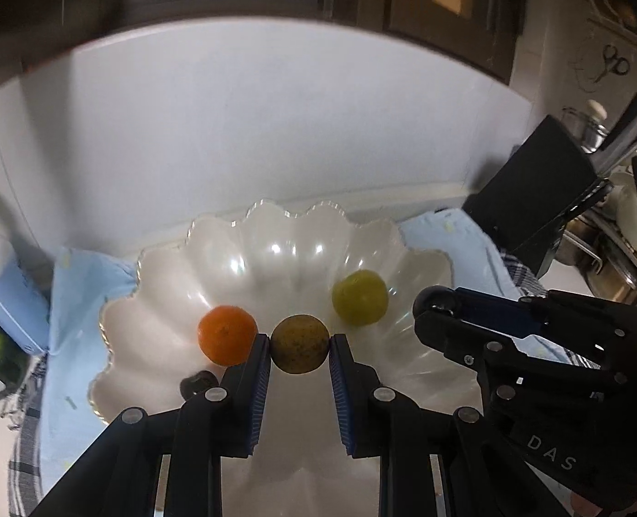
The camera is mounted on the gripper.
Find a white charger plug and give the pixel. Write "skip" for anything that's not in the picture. skip
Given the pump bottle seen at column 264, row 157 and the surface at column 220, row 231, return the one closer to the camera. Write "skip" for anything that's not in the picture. skip
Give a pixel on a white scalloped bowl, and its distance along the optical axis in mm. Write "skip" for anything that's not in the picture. column 165, row 307, 203 millimetres
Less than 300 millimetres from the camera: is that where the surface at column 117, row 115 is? yes
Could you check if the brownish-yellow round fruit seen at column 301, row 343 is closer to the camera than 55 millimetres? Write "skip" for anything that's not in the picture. no
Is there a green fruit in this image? yes
